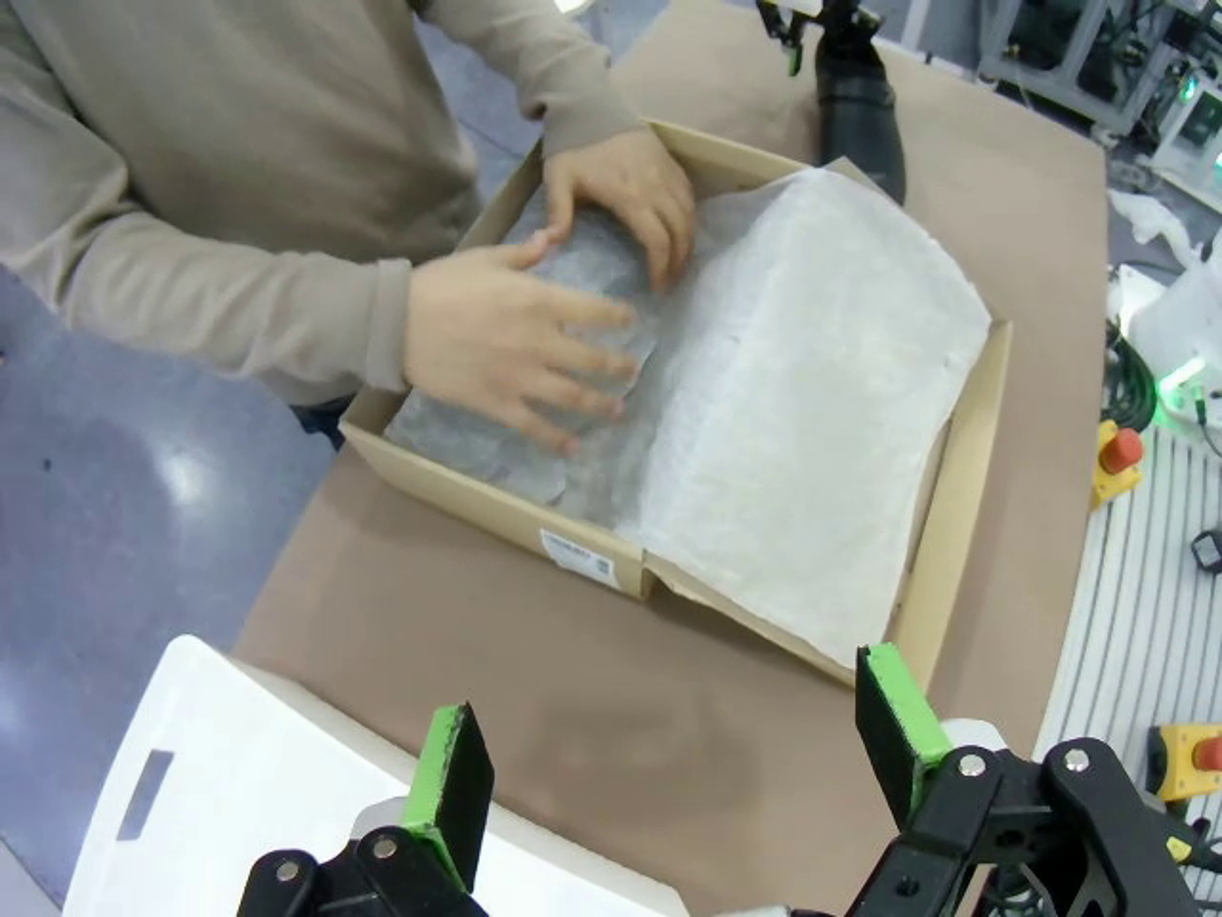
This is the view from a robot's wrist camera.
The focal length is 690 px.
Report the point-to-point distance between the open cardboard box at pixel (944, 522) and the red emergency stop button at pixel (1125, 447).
About 10.8 inches
